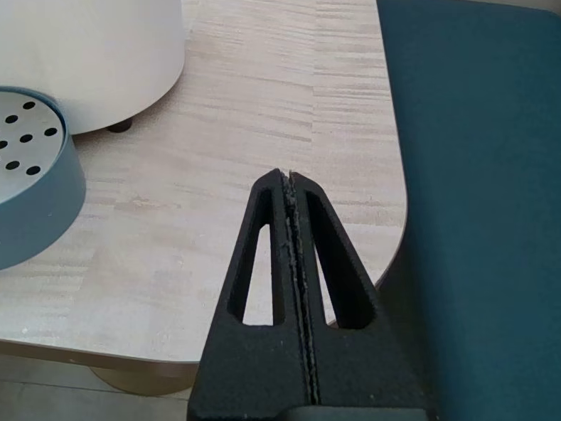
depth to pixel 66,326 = 23.6 cm
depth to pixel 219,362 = 7.3 cm
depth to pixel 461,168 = 74.2 cm
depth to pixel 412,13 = 105.7 cm
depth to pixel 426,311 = 59.1 cm
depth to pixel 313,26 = 46.4 cm
